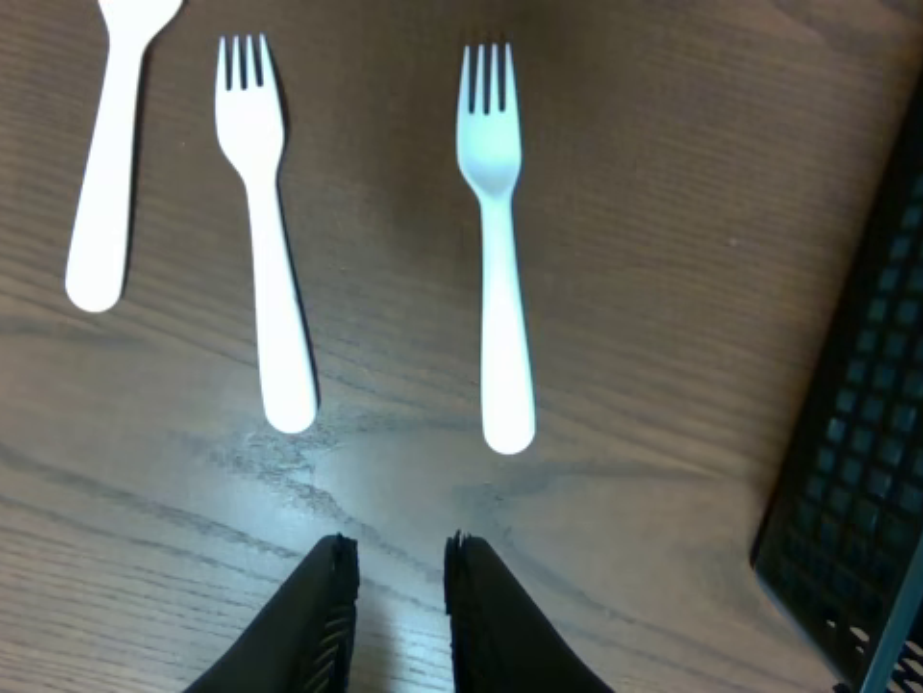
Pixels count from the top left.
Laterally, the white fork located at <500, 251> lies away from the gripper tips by 1.7 in to the right.
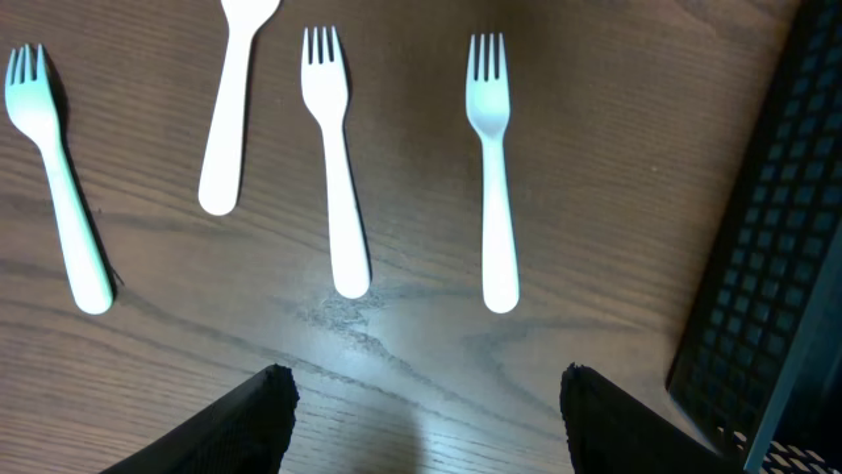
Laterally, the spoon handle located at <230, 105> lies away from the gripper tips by 4.4 in to the left.
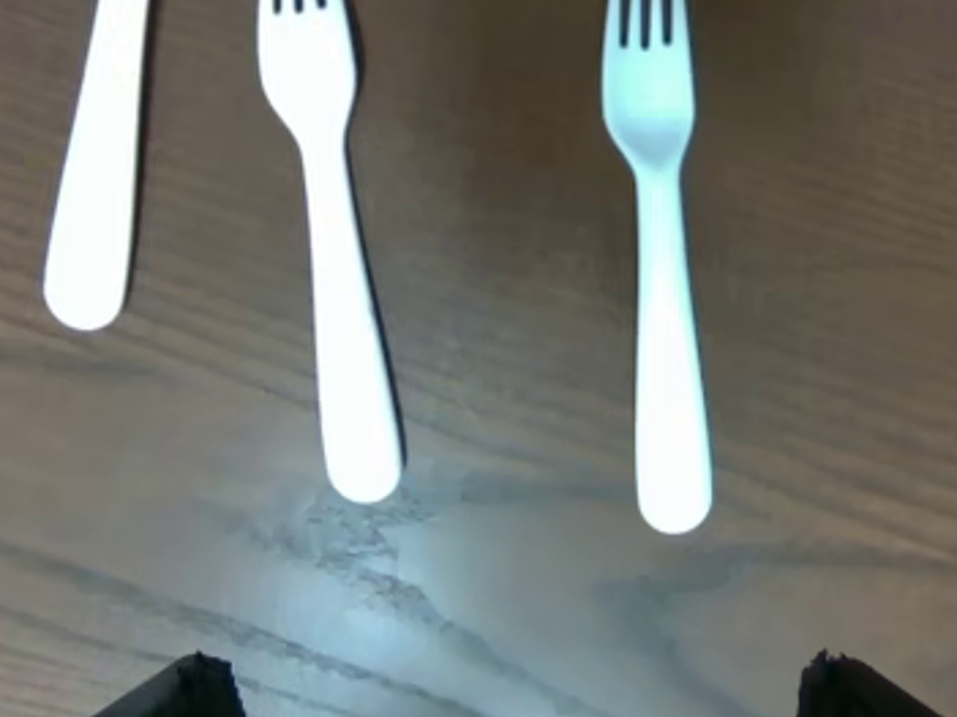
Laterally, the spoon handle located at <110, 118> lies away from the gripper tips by 4.4 in to the left.
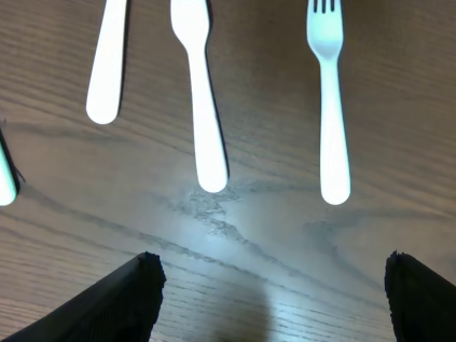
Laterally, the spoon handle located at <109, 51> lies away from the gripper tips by 4.5 in to the left.
